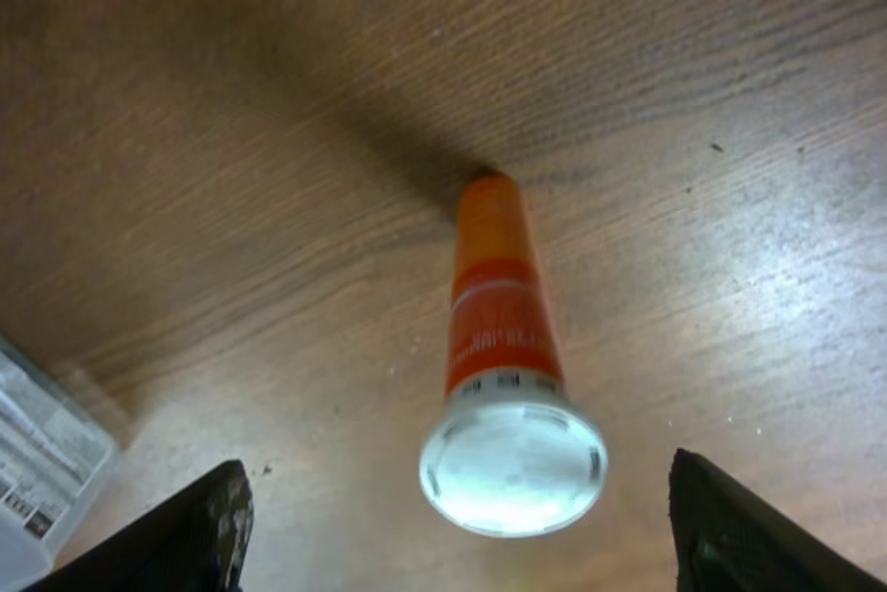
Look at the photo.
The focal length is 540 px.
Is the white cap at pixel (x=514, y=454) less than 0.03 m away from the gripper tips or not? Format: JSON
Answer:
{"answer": true}
